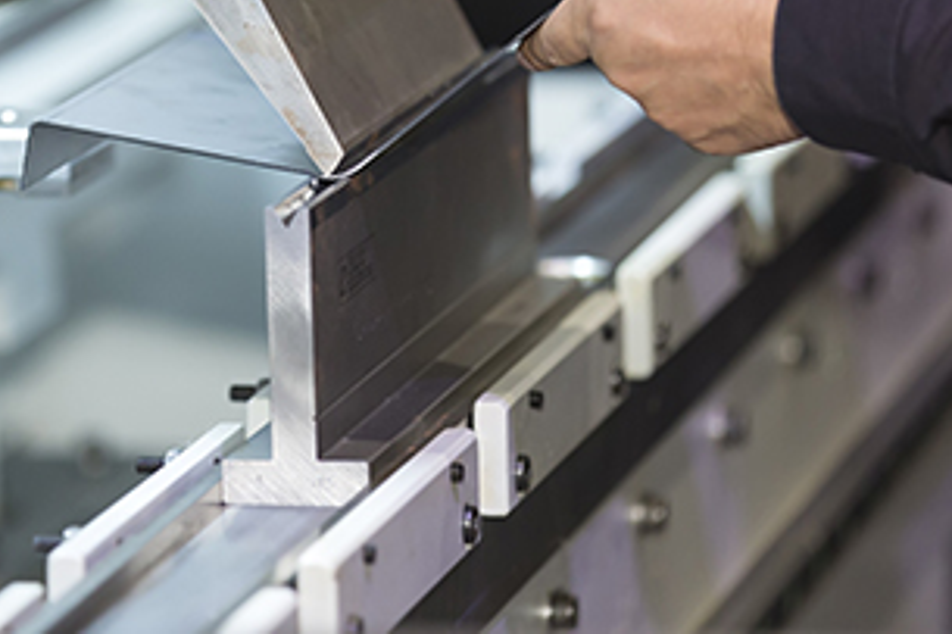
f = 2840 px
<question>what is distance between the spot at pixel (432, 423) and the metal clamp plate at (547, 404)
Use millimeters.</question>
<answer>Approximately 53 millimetres.</answer>
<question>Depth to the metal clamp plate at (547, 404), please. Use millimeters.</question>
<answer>It's roughly 979 millimetres from the lens.</answer>
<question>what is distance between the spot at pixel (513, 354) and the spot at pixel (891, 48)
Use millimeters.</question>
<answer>Straight line: 177 millimetres.</answer>
